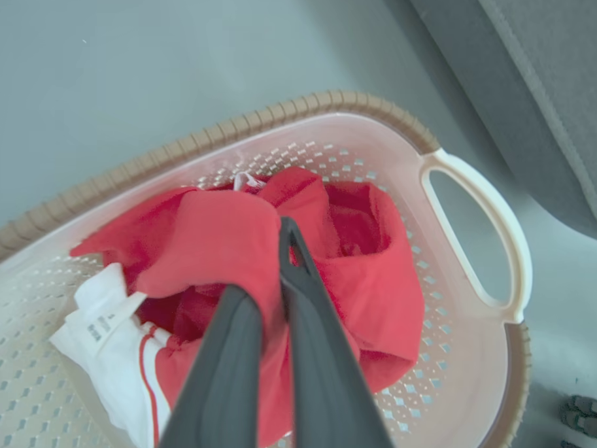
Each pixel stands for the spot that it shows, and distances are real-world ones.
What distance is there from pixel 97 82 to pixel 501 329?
31.2 cm

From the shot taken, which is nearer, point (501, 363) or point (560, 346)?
point (501, 363)

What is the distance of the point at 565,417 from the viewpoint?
0.39 meters

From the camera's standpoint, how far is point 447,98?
14.27 inches

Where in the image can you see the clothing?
[363,284]

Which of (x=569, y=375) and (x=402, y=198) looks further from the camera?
(x=569, y=375)

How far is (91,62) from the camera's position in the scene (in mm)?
212

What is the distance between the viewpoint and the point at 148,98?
0.23 metres

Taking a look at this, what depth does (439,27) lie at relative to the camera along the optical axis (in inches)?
12.20

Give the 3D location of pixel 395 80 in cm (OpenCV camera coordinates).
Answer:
(10.0, -15.0, 33.7)

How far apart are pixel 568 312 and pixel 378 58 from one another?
15.02 inches

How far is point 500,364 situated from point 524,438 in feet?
0.90

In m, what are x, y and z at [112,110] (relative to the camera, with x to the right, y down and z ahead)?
(-0.138, -0.084, 0.219)

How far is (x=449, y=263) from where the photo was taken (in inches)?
8.46

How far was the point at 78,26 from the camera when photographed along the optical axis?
0.684 ft

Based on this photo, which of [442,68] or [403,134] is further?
[442,68]

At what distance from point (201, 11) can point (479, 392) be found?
1.114ft

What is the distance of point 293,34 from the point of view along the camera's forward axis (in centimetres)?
29.0
